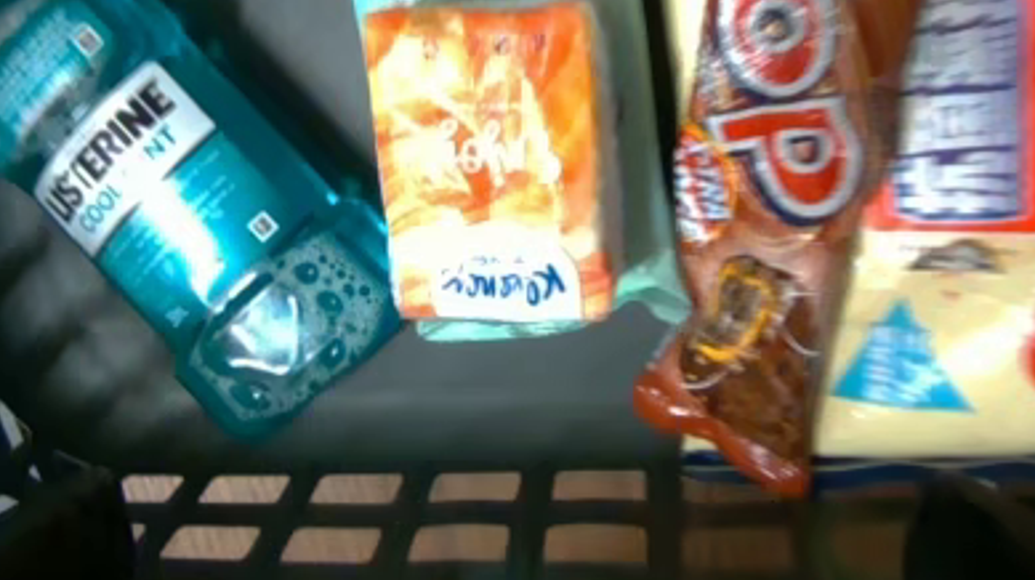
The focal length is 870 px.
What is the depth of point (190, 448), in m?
0.281
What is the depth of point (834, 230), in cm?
20.1
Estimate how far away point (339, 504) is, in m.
0.249
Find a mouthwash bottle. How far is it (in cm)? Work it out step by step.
Pixel: (94, 107)
Edges: (36, 198), (201, 51)
Apparent size = √((201 − 36)² + (198 − 51)²) = 221 px
Real size ≈ 6.1 cm
Distance = focal length × real size ÷ apparent size = 870 × 6.1 ÷ 221 = 24.0 cm
